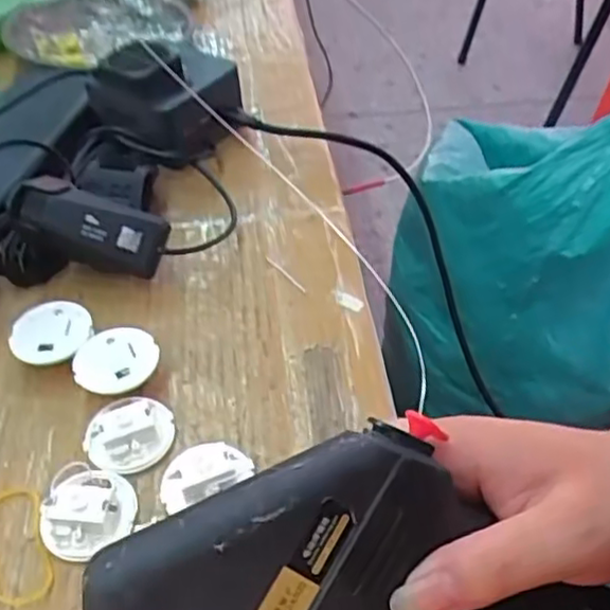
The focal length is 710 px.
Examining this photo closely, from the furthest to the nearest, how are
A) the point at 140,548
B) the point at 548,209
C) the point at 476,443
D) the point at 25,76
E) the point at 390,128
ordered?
the point at 390,128, the point at 548,209, the point at 25,76, the point at 476,443, the point at 140,548

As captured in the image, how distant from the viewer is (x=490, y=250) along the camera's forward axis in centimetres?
69.8

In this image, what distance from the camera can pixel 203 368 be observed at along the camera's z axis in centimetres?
35.3

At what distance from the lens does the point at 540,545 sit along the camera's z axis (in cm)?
21.4

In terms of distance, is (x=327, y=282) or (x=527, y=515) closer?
(x=527, y=515)

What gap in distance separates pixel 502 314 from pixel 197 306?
42.3 cm

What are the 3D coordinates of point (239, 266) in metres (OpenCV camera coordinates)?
(-0.037, -0.022, 0.401)

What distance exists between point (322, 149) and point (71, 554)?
0.932ft

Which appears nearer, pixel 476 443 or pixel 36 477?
pixel 476 443

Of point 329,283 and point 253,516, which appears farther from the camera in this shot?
point 329,283

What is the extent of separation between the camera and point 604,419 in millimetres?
780

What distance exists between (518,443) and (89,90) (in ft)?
1.189

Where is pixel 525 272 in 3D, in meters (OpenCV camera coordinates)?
(0.215, -0.031, 0.687)

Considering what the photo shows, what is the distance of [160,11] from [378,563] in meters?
0.529

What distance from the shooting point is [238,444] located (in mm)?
320

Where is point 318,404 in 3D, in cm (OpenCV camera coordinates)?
(0.6, 4.6, 33.2)

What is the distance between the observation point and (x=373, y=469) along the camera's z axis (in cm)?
21.3

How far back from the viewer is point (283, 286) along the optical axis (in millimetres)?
388

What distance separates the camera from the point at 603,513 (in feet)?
0.711

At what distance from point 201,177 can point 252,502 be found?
0.281 m

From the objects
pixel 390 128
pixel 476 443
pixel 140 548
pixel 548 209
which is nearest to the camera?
pixel 140 548

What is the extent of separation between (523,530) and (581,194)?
0.488m

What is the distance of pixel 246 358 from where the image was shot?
1.157ft
